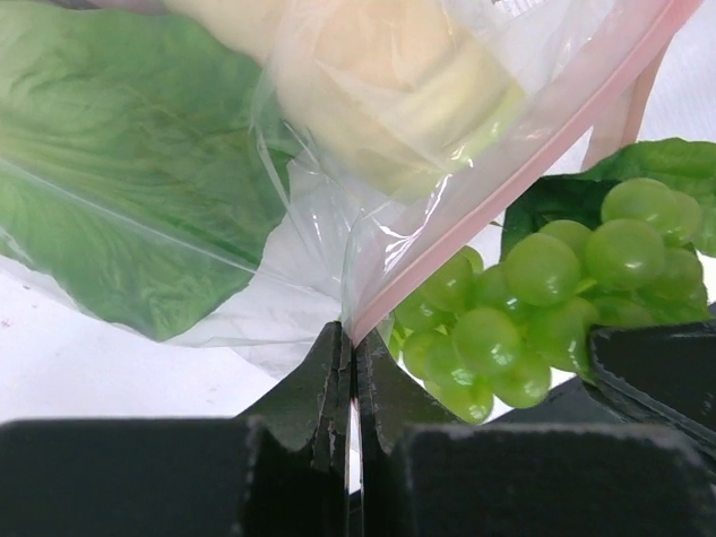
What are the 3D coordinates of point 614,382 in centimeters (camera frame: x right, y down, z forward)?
(6.6, 3.0, 12.2)

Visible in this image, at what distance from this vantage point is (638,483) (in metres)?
0.028

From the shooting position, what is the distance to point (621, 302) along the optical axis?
0.447ft

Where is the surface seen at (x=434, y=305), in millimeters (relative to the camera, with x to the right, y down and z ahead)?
(24, 13, 158)

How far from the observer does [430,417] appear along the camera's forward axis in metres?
0.076

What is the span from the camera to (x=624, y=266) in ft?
0.428

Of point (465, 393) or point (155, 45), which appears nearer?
point (465, 393)

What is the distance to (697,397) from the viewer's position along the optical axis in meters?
0.107

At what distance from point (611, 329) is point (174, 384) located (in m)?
0.289

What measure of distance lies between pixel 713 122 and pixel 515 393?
0.217m

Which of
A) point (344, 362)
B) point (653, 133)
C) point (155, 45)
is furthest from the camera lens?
point (653, 133)

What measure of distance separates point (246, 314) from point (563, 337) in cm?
21.3

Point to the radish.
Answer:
(384,75)

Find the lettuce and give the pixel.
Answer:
[78, 144]

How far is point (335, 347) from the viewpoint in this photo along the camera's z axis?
114 mm

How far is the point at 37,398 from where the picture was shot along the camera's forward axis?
329 mm

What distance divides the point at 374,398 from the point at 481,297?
0.262 feet

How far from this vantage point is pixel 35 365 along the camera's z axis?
0.315 meters

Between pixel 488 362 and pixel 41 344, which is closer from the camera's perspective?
pixel 488 362
